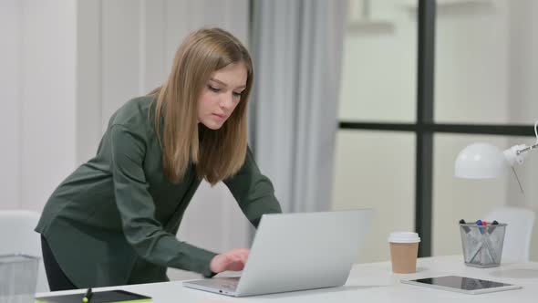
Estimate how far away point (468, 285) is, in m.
3.75
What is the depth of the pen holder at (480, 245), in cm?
437.4
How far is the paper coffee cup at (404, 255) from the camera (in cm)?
415.1
